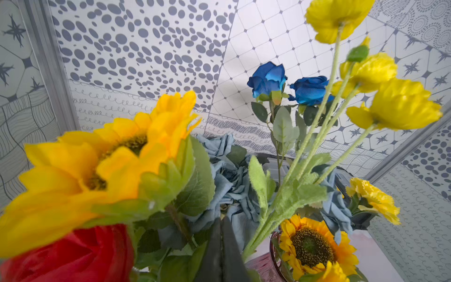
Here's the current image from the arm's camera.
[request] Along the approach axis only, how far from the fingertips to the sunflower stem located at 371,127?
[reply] About 8.8 cm
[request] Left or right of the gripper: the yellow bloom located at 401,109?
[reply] Right
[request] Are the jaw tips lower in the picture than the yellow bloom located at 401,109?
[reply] Yes
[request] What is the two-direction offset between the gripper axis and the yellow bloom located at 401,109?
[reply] Right by 15.5 cm, up by 4.7 cm
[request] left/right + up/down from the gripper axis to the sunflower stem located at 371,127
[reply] Right by 15.5 cm, up by 2.2 cm
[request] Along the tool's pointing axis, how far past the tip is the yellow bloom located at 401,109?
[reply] About 6.9 cm
